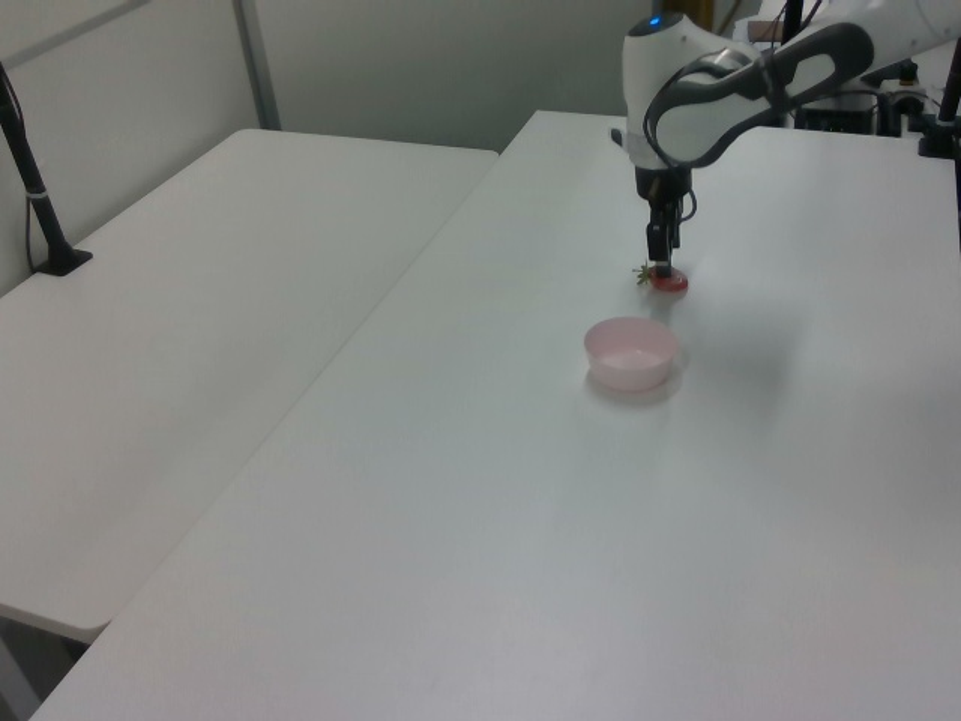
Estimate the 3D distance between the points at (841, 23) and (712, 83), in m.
0.148
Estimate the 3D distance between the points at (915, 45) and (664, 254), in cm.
41.8
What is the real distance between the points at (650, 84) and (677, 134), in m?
0.116
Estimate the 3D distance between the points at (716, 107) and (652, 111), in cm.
8.6
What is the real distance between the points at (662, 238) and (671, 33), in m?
0.266
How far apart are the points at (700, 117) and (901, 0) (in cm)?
22.3
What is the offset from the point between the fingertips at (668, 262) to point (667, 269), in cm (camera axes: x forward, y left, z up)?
-4.4, 1.1, -1.5
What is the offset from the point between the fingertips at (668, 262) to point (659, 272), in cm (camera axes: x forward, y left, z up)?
-4.0, 2.1, -1.9
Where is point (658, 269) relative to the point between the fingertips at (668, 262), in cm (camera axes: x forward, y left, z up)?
-4.2, 2.4, -1.5
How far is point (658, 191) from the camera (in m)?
1.219
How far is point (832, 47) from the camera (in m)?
0.918
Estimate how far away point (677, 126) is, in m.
1.030
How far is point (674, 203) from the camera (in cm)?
127.5
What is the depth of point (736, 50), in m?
1.081
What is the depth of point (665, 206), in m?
1.232
